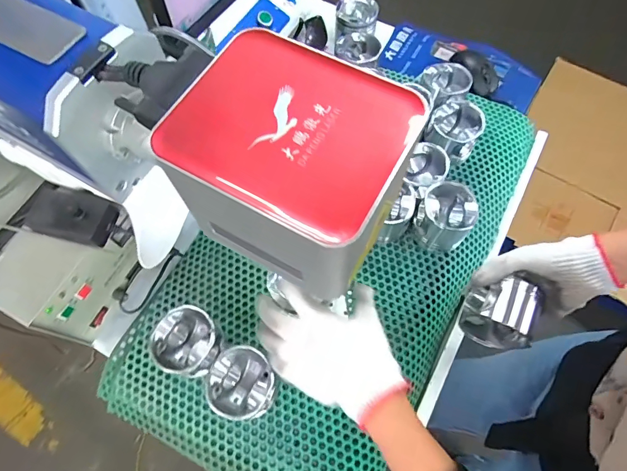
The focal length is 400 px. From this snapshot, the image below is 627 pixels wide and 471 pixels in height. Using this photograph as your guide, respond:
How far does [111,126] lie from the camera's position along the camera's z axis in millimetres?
276

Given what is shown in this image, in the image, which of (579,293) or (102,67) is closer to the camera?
(102,67)

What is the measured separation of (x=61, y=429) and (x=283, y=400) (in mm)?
1019

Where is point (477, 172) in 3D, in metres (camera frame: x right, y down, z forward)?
(0.269, -0.104, 0.658)

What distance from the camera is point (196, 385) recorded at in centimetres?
52.3

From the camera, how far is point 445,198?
0.592 m

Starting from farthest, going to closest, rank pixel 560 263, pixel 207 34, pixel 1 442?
pixel 1 442 → pixel 207 34 → pixel 560 263

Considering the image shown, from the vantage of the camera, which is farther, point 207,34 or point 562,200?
point 562,200

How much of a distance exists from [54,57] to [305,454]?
0.474 metres

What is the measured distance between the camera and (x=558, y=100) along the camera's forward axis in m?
1.525

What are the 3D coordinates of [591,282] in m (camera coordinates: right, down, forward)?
(0.287, 0.048, 0.415)

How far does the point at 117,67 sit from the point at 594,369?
471mm

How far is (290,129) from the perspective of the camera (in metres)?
0.206

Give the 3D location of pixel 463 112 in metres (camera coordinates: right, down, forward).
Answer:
(0.238, -0.194, 0.634)

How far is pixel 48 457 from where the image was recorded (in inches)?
44.47

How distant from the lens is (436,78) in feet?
2.216

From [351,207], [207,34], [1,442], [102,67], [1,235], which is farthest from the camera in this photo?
[1,442]

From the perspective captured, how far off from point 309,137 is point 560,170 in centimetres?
184.2

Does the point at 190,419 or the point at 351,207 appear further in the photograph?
the point at 190,419

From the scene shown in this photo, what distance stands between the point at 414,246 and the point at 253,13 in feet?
1.817

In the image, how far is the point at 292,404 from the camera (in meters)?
0.512

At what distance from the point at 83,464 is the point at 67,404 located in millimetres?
178

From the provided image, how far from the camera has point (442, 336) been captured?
1.945 feet
